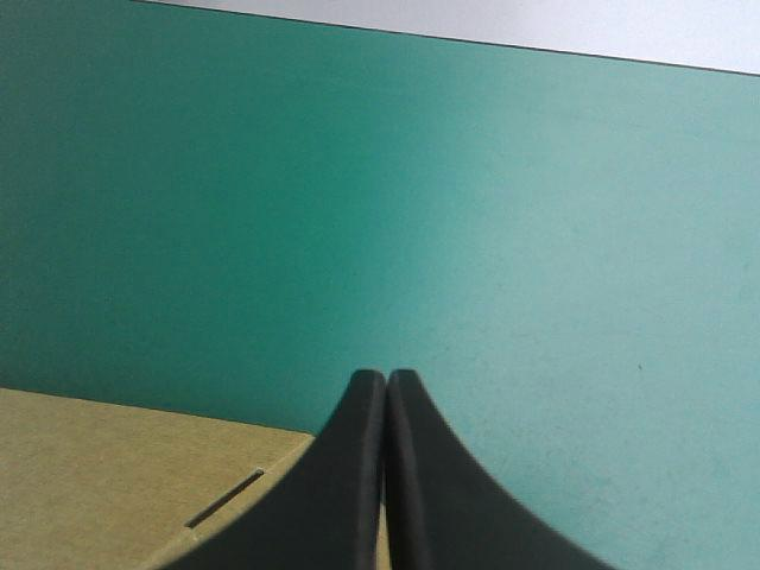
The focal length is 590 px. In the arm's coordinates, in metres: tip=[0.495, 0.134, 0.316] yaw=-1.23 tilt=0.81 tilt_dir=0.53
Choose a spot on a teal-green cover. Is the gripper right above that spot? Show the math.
Teal-green cover: pixel (254, 208)
Where the gripper would land: (455, 484)
Error right in the picture ≈ -0.136 m
Error up in the picture ≈ 0.183 m
Picture right, in the arm's axes = (cos(yaw), sin(yaw)) = (cos(-1.23), sin(-1.23)) = (0.334, -0.942)
Picture up, in the arm's axes = (-sin(yaw), cos(yaw)) = (0.942, 0.334)
Move = error right × picture right + error up × picture up = -0.136 × (0.334, -0.942) + 0.183 × (0.942, 0.334) = (0.127, 0.189) m
Target = tip + move = (0.495, 0.134) + (0.127, 0.189) = (0.622, 0.323) m
Length of the move = √(0.127² + 0.189²) = 0.228 m
Lined up (within 0.02 m)? 0.228 ≥ 0.02, so no
